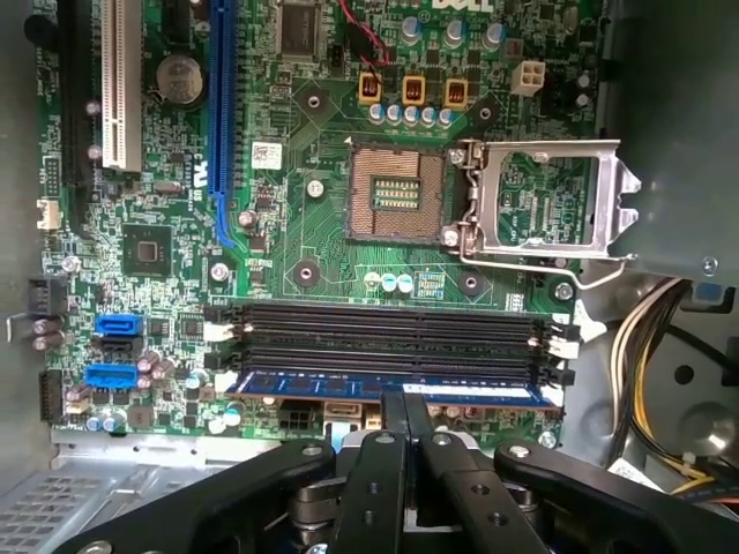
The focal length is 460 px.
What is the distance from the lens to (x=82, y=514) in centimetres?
18.8

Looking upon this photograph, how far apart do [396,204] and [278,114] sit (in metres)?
0.065

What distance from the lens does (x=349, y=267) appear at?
20.8cm

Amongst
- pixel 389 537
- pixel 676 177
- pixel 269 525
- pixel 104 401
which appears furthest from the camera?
pixel 104 401

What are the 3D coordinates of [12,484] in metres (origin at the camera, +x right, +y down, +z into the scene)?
(-0.159, 0.089, 0.200)

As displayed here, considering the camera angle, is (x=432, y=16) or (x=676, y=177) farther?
(x=432, y=16)

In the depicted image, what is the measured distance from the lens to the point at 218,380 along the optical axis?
195 mm

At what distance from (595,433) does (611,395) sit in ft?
0.071

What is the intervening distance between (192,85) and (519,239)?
158mm

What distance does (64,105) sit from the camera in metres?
0.189

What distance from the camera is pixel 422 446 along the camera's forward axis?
0.389 feet

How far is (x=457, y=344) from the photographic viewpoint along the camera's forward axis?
208 millimetres

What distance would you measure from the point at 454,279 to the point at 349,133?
0.081 metres

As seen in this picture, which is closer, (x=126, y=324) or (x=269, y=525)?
(x=269, y=525)

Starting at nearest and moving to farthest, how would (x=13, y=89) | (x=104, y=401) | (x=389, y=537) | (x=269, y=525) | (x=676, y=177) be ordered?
(x=389, y=537), (x=269, y=525), (x=676, y=177), (x=13, y=89), (x=104, y=401)

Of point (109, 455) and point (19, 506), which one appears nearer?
point (19, 506)

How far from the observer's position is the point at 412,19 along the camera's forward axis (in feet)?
0.617

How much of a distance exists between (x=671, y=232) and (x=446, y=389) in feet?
0.342

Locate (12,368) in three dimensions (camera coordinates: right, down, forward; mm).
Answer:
(-153, 37, 193)

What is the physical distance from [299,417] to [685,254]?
0.163m

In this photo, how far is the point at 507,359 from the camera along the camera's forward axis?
0.687 ft

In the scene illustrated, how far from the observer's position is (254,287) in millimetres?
208

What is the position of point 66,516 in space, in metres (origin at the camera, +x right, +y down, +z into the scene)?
(-0.125, 0.096, 0.186)
